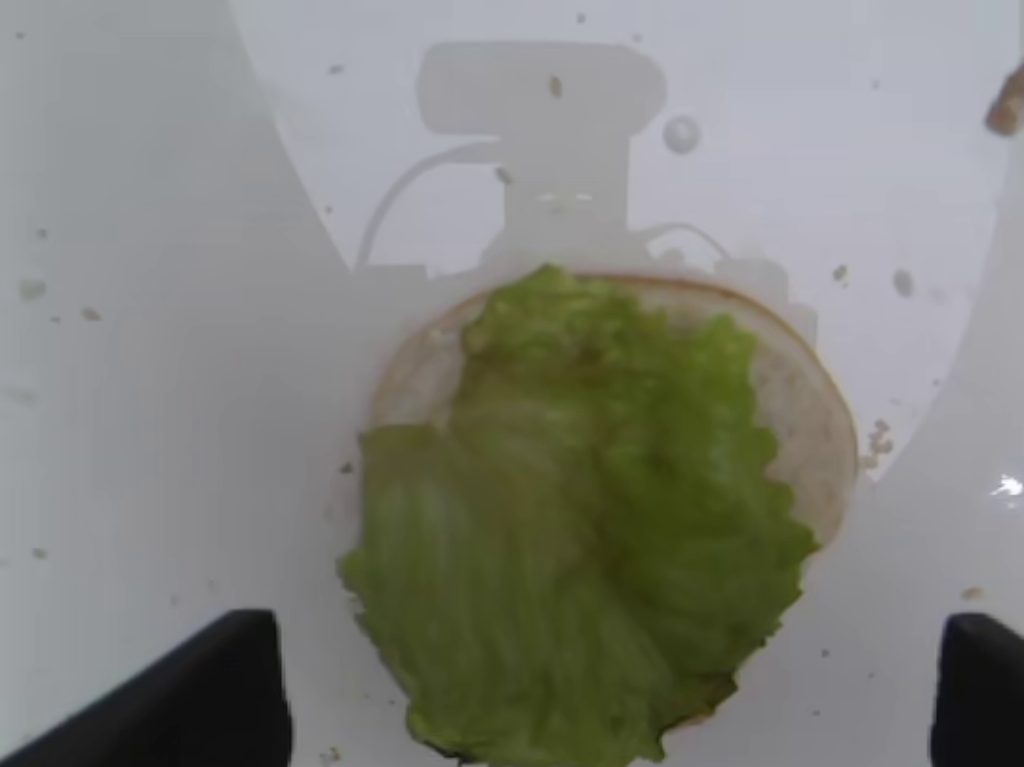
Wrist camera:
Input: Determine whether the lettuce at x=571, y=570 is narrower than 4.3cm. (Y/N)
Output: N.
